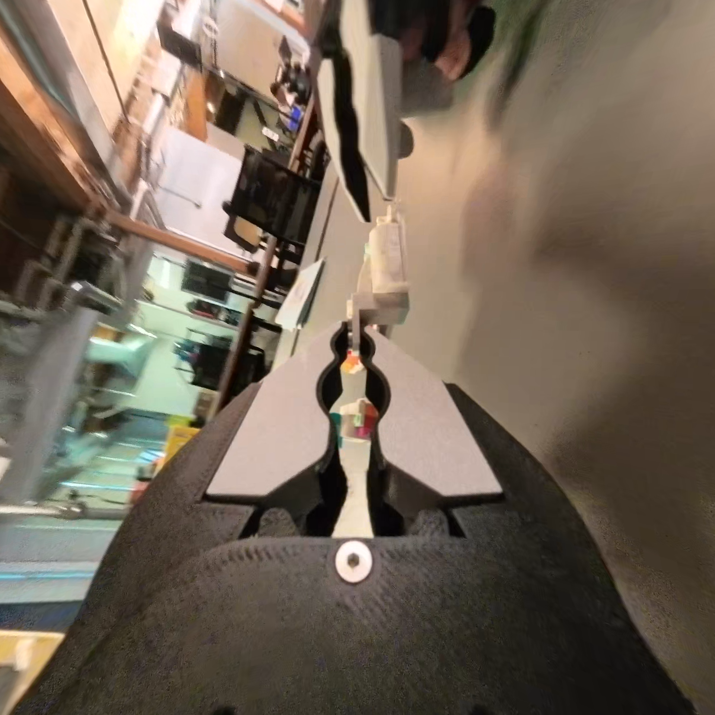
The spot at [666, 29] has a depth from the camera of 4 inches.
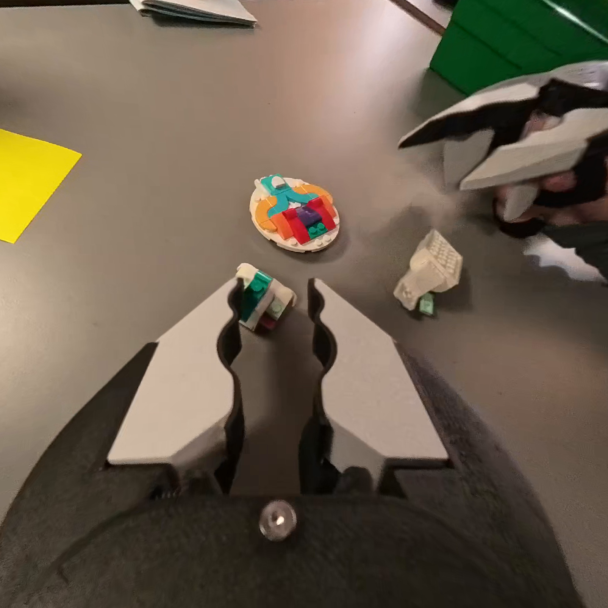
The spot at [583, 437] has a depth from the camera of 8 inches.
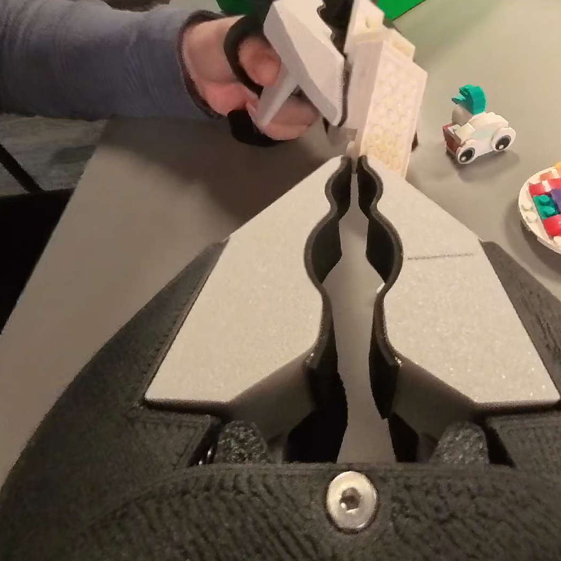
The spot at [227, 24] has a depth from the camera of 10 inches.
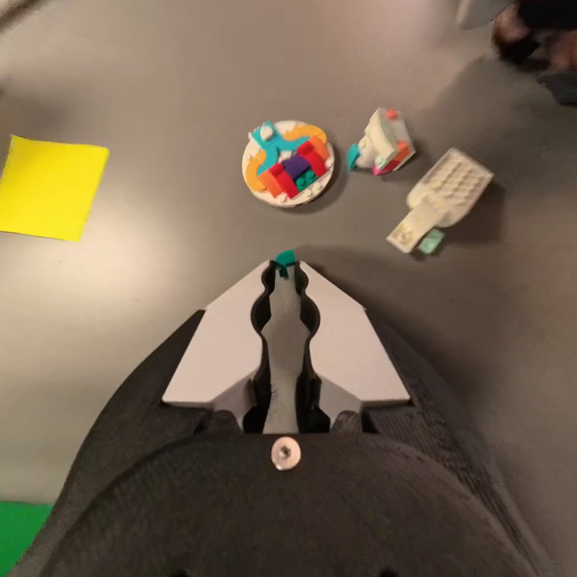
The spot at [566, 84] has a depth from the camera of 7 inches.
